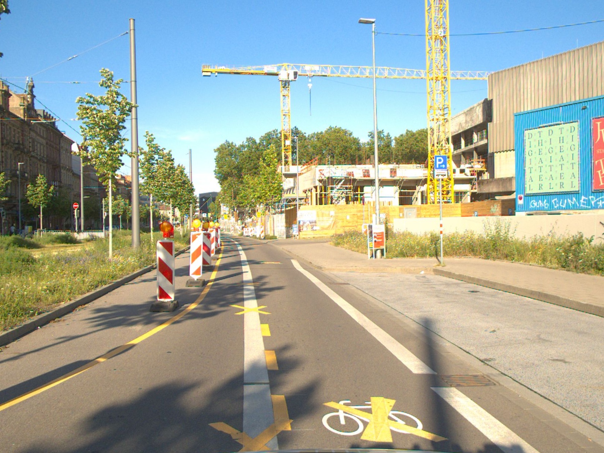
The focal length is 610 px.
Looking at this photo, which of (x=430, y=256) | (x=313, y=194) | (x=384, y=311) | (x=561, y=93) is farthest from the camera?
(x=313, y=194)

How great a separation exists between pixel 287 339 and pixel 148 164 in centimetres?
2584

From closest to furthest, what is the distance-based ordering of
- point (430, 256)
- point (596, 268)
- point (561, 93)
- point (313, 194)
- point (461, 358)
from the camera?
point (461, 358)
point (596, 268)
point (430, 256)
point (561, 93)
point (313, 194)

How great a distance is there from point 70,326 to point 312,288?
21.6ft

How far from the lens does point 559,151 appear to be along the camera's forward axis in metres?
39.9

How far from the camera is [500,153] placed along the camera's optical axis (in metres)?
69.9

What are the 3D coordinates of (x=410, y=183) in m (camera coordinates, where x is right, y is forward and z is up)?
(13.37, 75.02, 5.08)

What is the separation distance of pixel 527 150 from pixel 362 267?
90.0 feet

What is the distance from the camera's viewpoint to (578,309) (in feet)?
32.7

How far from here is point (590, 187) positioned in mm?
38112

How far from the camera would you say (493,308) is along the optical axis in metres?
10.5

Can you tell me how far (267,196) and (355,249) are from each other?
3159 cm

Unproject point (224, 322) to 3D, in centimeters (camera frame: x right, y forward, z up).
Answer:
(-118, 935, -141)

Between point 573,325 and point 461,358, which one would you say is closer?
point 461,358

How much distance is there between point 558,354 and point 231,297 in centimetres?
714

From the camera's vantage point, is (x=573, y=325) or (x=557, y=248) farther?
(x=557, y=248)

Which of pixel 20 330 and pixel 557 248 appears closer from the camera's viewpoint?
pixel 20 330

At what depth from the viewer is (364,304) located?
11.6 m

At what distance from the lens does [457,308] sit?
10791mm

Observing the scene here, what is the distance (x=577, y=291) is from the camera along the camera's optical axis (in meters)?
11.0

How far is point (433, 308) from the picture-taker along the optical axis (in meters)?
10.9

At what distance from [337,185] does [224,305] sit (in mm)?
61175

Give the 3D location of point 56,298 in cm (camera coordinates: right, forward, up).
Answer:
(-450, 1127, -126)
